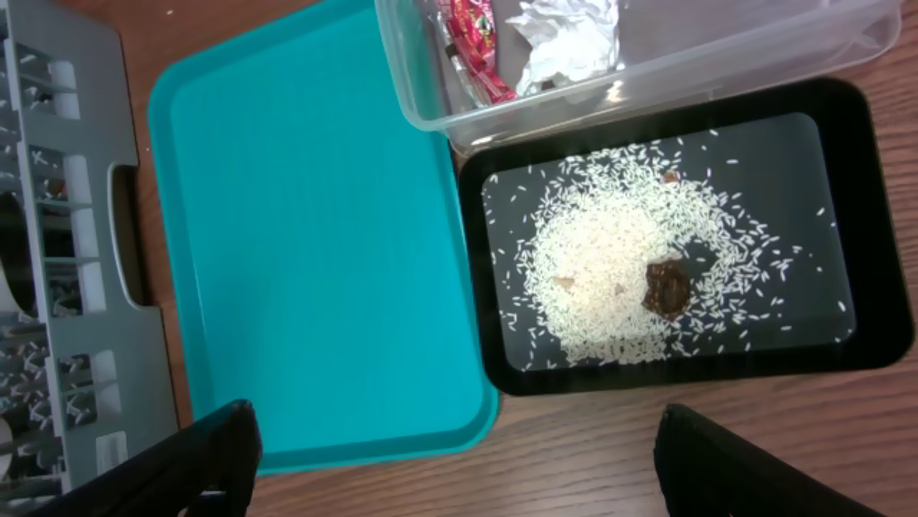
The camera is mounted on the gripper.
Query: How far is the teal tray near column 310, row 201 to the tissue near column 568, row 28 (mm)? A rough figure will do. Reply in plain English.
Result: roughly 266 millimetres
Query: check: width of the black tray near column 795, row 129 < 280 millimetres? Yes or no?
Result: Yes
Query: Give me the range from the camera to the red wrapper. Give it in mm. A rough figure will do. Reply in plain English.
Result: Depth: 377 millimetres.
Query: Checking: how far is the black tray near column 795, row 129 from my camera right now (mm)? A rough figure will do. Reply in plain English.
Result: About 328 millimetres from the camera.
